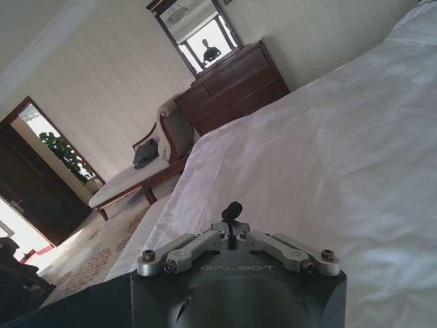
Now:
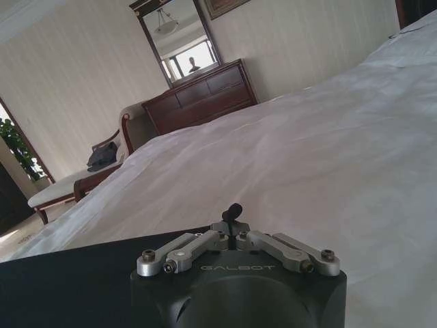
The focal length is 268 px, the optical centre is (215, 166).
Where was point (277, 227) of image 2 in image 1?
[357, 202]
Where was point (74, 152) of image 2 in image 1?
[117, 153]
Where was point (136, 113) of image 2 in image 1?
[171, 109]
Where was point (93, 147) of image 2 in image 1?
[133, 146]
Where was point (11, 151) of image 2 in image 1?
[60, 160]
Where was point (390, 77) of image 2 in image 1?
[419, 63]
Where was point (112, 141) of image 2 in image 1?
[151, 137]
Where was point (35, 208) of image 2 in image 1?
[95, 207]
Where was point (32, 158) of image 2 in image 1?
[78, 164]
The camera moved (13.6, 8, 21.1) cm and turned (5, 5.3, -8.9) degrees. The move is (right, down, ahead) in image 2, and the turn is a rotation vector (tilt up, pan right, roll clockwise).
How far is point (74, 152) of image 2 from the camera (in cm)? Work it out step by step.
Match in image 1: (117, 153)
Lens distortion: small
Without the rotation = (117, 153) rotated by (-5, -5.3, 8.9) degrees = (90, 159)
Parallax in x = 90 - 74 = 16 px
Pixels from centre = 90 - 215 = -125 px
Depth = (focal length · move right - pixels from centre · move ahead) / parallax = (268 · 13.6 - (-125) · 21.1) / 16 = (3644.8 - (-2637.5)) / 16 = 6282.3 / 16 = 392.6 cm
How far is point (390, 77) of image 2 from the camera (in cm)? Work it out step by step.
Match in image 1: (419, 63)
Lens distortion: small
Without the rotation = (419, 63) rotated by (-5, -5.3, 8.9) degrees = (389, 122)
Parallax in y = 122 - 77 = 45 px
Pixels from centre = 122 - 166 = -44 px
Depth = (focal length · move down - pixels from centre · move ahead) / parallax = (268 · 8 - (-44) · 21.1) / 45 = (2144 - (-928.4)) / 45 = 3072.4 / 45 = 68.3 cm
